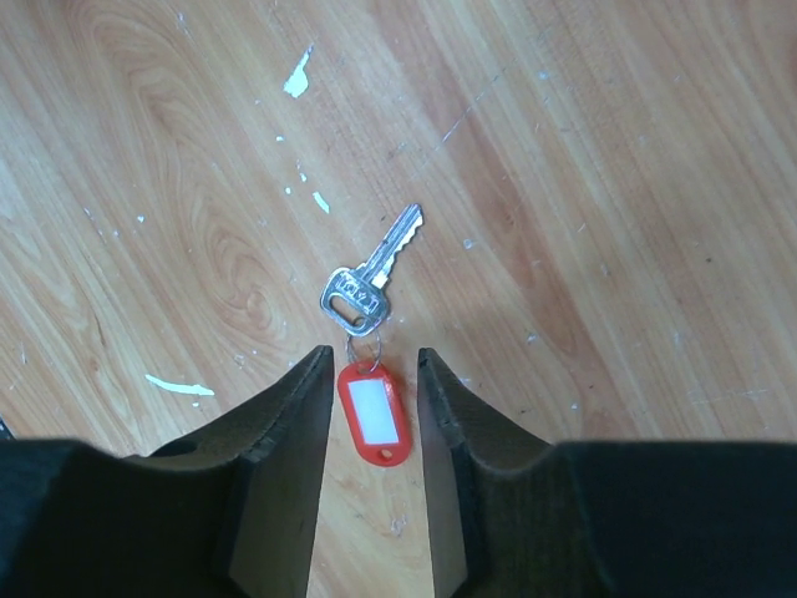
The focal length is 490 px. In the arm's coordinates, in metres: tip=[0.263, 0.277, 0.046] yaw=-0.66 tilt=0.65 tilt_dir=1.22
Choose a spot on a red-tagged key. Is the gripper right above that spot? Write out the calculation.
Red-tagged key: pixel (369, 393)
Going straight down, the gripper lands at: (397, 327)
Offset right in the image ≈ -0.009 m
Offset up in the image ≈ -0.023 m
Image right, in the arm's axes = (cos(yaw), sin(yaw)) = (cos(-0.66), sin(-0.66)) = (0.790, -0.613)
Image up, in the arm's axes = (-sin(yaw), cos(yaw)) = (0.613, 0.790)
Move = offset right × image right + offset up × image up = -0.009 × (0.790, -0.613) + (-0.023) × (0.613, 0.790) = (-0.021, -0.013) m
Goal = tip + move = (0.263, 0.277) + (-0.021, -0.013) = (0.242, 0.264) m
Distance to move = √((-0.021)² + (-0.013)²) = 0.025 m
Lined up (within 0.02 m)? 0.025 ≥ 0.02, so no
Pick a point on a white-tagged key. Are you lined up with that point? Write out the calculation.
White-tagged key: pixel (358, 287)
Going straight down, the gripper lands at: (397, 327)
Offset right in the image ≈ -0.014 m
Offset up in the image ≈ 0.015 m
Image right, in the arm's axes = (cos(yaw), sin(yaw)) = (cos(-0.66), sin(-0.66)) = (0.790, -0.613)
Image up, in the arm's axes = (-sin(yaw), cos(yaw)) = (0.613, 0.790)
Move = offset right × image right + offset up × image up = -0.014 × (0.790, -0.613) + 0.015 × (0.613, 0.790) = (-0.002, 0.020) m
Goal = tip + move = (0.263, 0.277) + (-0.002, 0.020) = (0.261, 0.297) m
Distance to move = √((-0.002)² + 0.020²) = 0.02010 m
Lined up (within 0.02 m)? 0.02010 ≥ 0.02, so no
